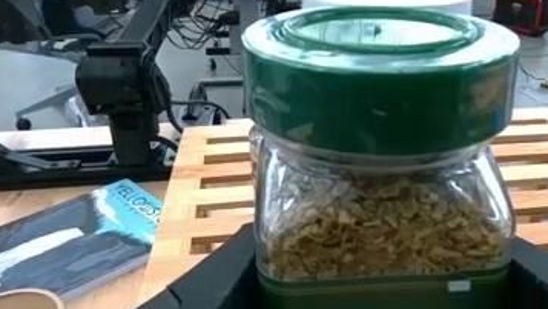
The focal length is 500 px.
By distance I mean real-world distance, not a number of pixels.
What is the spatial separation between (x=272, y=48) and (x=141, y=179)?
1.847 ft

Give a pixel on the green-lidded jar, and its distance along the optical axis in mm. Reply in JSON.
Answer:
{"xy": [381, 203], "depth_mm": 69}

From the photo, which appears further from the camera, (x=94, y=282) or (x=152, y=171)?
(x=152, y=171)

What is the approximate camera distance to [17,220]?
1.771ft

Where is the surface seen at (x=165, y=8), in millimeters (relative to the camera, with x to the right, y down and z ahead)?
(-145, -196, 694)

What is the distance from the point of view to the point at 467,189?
70 millimetres

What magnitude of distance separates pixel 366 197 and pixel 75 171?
59.2 centimetres

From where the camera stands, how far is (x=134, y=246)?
486mm

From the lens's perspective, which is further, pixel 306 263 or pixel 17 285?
pixel 17 285

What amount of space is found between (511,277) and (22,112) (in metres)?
3.012

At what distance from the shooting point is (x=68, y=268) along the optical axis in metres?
0.463

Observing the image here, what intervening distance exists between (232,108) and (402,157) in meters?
2.715

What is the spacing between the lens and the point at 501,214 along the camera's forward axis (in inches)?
2.81

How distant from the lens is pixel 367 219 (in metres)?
0.070

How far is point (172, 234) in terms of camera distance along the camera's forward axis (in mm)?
219

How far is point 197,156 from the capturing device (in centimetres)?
28.9

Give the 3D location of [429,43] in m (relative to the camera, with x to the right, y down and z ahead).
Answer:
(0.022, -0.016, 0.069)
